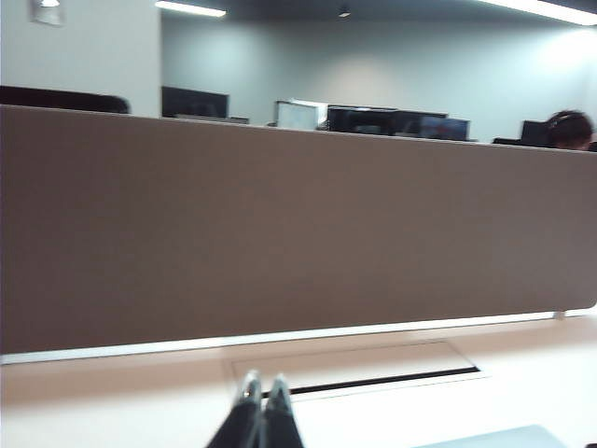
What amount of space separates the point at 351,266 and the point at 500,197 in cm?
28.6

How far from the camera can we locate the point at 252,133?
571 millimetres

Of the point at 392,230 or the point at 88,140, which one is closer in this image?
the point at 88,140

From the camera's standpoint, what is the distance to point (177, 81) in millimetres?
3874

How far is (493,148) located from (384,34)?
3507mm

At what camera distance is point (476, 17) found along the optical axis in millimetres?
3716

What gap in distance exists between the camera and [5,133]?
489mm

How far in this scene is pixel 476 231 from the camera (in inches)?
28.97

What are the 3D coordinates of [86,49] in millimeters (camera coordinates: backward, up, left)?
(-2235, 926, 1156)

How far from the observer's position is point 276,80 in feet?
12.795

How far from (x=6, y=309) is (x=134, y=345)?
0.172 meters

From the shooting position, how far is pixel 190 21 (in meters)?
3.782

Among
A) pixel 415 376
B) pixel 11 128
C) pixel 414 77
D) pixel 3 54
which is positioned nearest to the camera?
pixel 11 128

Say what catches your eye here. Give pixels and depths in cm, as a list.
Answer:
- divider panel [280, 234]: 62.9 cm

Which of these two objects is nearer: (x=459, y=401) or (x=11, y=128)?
(x=11, y=128)

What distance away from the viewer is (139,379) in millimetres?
579

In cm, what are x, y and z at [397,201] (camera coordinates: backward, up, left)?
(-66.9, 3.8, -14.5)

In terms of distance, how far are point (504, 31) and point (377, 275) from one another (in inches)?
151.87
